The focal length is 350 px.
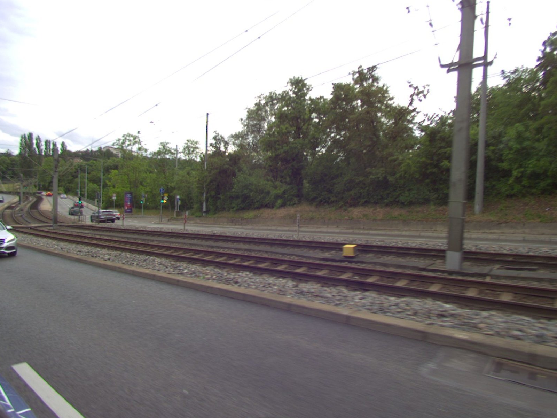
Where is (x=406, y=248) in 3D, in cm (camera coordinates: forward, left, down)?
(1230, -448, 134)

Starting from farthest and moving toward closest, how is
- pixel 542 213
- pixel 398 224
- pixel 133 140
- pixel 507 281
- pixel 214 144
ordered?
pixel 133 140, pixel 214 144, pixel 398 224, pixel 542 213, pixel 507 281

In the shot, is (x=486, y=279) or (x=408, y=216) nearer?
(x=486, y=279)

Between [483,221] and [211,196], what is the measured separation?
2830cm

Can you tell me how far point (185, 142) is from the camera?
67.0 m

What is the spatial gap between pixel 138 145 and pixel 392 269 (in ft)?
227

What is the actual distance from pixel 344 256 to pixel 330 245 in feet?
11.6

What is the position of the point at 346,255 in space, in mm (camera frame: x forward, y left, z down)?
(9830, -1909, 1276)

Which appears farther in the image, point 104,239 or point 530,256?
point 104,239

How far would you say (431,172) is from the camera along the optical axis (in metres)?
21.7

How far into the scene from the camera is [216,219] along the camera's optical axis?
120ft

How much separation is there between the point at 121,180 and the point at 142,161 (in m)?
5.72

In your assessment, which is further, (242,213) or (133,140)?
(133,140)

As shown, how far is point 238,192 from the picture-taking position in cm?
3435

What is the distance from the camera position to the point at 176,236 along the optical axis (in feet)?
68.4

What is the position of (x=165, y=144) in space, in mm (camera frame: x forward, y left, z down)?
(64805, 21311, -11857)

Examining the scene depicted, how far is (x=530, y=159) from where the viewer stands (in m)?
19.1

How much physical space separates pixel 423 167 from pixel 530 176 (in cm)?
545

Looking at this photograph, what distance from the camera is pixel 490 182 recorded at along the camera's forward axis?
2085 cm

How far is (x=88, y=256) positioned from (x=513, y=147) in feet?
70.5

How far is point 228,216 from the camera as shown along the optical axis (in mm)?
35902

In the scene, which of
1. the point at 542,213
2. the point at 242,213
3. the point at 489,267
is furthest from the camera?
the point at 242,213

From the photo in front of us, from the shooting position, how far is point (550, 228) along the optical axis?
1689cm
